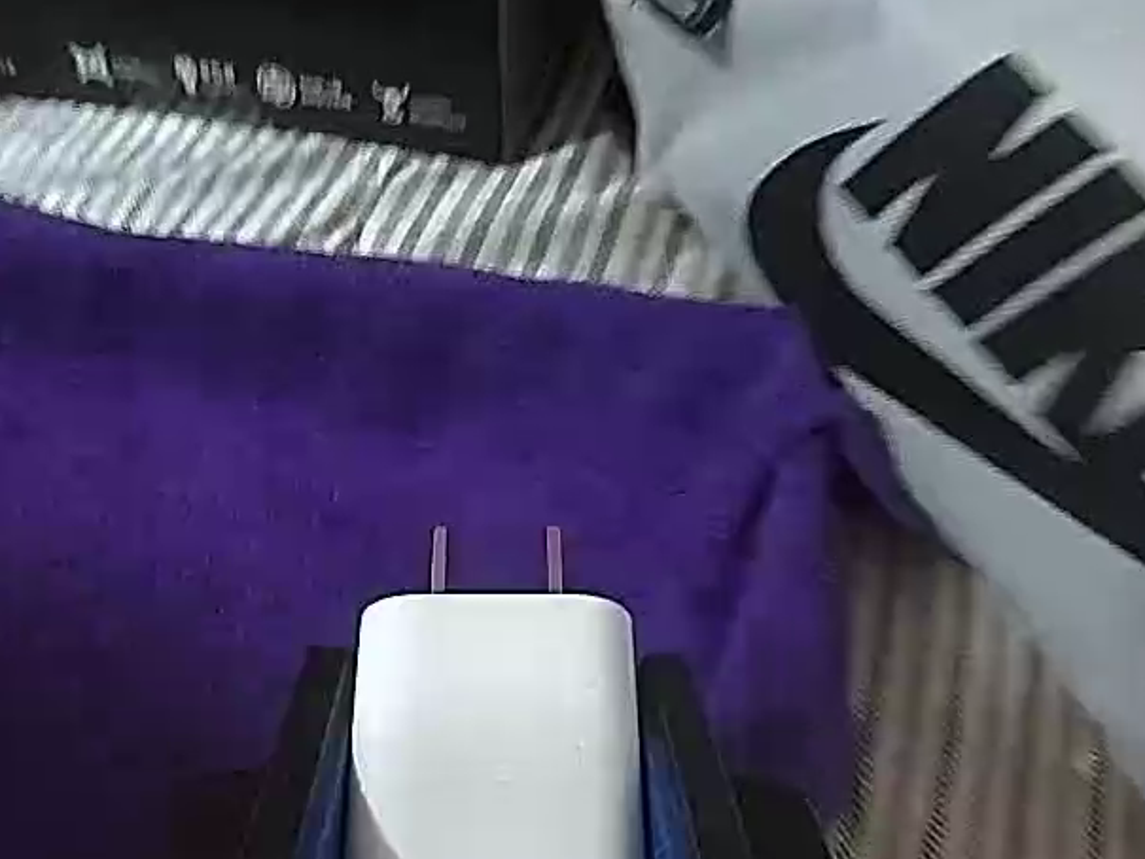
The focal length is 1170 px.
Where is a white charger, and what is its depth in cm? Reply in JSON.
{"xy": [489, 704], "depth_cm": 10.2}
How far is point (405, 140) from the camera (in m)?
0.311
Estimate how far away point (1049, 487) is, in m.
0.168
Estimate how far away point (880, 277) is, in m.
0.191
